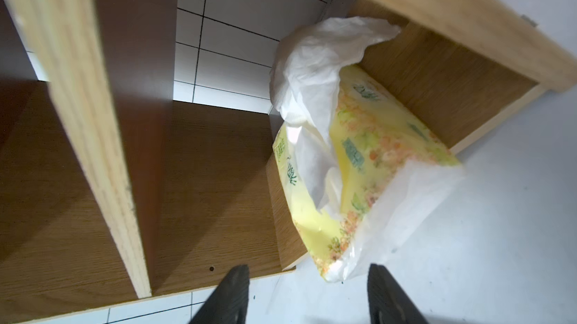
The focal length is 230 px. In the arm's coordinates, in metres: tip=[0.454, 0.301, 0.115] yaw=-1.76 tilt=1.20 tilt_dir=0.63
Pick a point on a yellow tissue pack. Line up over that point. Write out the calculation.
Yellow tissue pack: pixel (381, 139)
Spot straight below the gripper: (453, 256)
Gap right in the picture ≈ 0.012 m (measured parallel to the ground, though from here the point appears left of the landing spot)
Gap up in the picture ≈ 0.055 m
Picture right, in the arm's axes = (cos(yaw), sin(yaw)) = (cos(-1.76), sin(-1.76)) = (-0.188, -0.982)
Picture up, in the arm's axes = (-sin(yaw), cos(yaw)) = (0.982, -0.188)
Move = gap right * picture right + gap up * picture up = 0.012 * (-0.188, -0.982) + 0.055 * (0.982, -0.188) = (0.052, -0.022) m
New position = tip + move = (0.454, 0.301) + (0.052, -0.022) = (0.506, 0.279) m
Length of the move = sqrt(0.052^2 + (-0.022)^2) = 0.056 m
Lined up to begin with (within 0.02 m)? 0.056 >= 0.02, so no
